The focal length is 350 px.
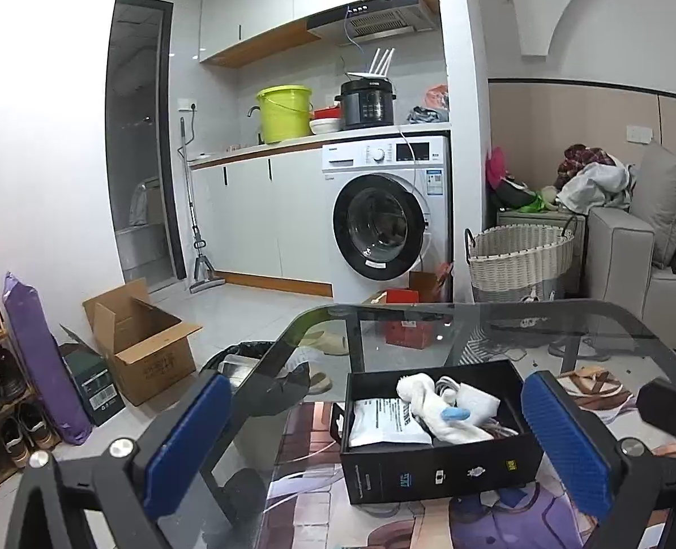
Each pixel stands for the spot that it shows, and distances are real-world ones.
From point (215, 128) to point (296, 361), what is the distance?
2.288 m

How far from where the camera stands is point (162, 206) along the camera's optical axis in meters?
2.158

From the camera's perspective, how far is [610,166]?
3.893ft

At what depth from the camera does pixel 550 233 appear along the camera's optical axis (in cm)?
128.8

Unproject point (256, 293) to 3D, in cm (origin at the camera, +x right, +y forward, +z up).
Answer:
(-50.4, 210.4, -11.6)

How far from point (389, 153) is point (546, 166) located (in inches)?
35.42

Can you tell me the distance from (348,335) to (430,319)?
0.160 metres

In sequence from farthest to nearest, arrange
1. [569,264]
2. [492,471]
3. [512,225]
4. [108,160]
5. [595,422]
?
[108,160] → [512,225] → [569,264] → [492,471] → [595,422]

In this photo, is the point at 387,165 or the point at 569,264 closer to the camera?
the point at 569,264

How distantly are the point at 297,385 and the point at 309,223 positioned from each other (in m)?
1.409

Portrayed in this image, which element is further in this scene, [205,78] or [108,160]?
[205,78]

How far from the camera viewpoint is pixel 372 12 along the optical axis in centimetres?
145.5

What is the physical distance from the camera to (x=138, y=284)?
1297 mm

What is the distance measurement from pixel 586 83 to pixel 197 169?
244.3cm

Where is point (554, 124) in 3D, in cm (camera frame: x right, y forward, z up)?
(112.8, 146.4, 80.9)

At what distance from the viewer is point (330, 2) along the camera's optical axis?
1.495 meters

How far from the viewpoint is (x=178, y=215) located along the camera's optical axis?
7.093 ft

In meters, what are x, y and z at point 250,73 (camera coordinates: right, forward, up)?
(-0.712, 2.307, 1.527)

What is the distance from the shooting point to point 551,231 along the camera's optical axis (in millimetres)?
1286

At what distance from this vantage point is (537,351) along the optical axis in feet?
1.742

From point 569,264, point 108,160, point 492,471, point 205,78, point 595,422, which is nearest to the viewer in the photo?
point 595,422

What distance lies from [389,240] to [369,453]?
1.382 metres

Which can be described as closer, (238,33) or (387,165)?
(387,165)
